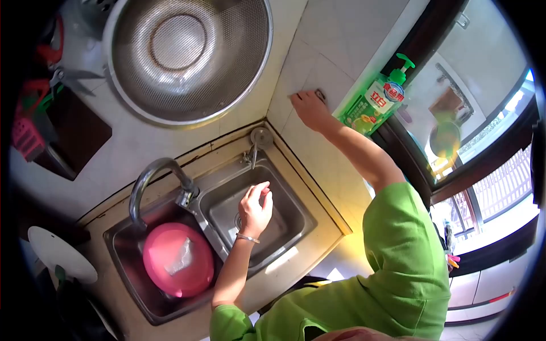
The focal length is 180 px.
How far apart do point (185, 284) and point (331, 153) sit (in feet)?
2.299

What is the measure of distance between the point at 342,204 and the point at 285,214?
0.895 feet

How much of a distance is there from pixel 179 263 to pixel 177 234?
118mm

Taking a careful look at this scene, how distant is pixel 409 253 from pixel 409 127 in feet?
4.228

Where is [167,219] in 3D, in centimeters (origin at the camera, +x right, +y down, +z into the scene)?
(-41.9, 20.6, 54.8)

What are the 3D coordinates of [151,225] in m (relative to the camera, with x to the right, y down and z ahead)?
(-0.472, 0.230, 0.506)

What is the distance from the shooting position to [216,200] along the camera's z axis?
29.90 inches

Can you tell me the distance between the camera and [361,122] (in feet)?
1.330

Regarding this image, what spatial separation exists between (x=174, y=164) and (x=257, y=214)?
0.225 meters

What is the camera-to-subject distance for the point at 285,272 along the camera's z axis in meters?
0.469

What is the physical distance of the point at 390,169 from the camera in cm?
26.5

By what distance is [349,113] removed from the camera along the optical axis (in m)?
0.420

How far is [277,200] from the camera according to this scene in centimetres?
73.3

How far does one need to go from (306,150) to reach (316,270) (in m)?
0.887

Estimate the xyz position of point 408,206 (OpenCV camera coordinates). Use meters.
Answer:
(0.185, 0.058, 0.191)

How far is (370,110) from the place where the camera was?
366mm

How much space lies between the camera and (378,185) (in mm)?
279

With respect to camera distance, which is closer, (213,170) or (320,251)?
(320,251)

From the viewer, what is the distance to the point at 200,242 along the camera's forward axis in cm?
58.2
